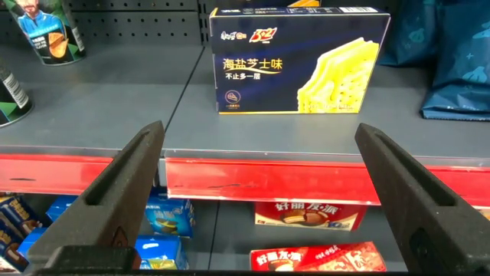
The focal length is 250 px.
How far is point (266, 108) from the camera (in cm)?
29.2
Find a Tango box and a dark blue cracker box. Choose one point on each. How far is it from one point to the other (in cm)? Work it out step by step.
Tango box: at (334, 217), depth ≈ 60.2 cm
Dark blue cracker box: at (295, 54), depth ≈ 26.1 cm
Gap across the image ≈ 32.4 cm
Depth gap = 60.2 - 26.1 = 34.1 cm
Straight-line distance = √(gap across the image² + depth gap²) = √(32.4² + 34.1²) = 47.0 cm
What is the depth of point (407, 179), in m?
0.09
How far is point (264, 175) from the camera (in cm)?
24.5
